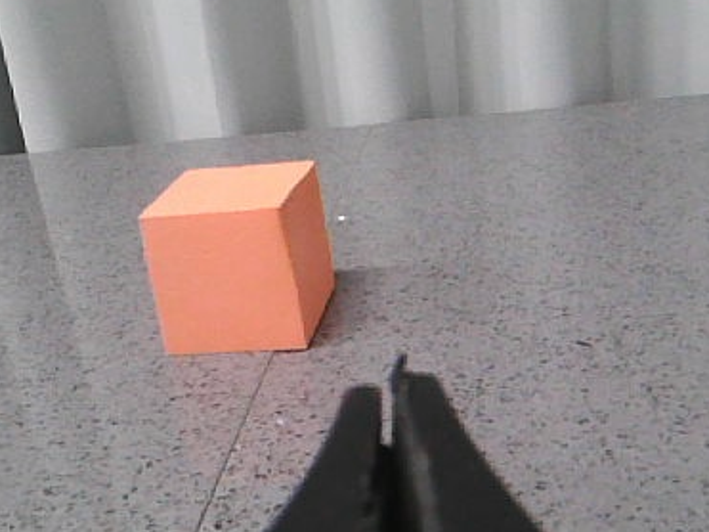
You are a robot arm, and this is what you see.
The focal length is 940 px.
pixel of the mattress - Not visible
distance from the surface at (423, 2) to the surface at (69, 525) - 49.0 centimetres
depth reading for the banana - Not in frame
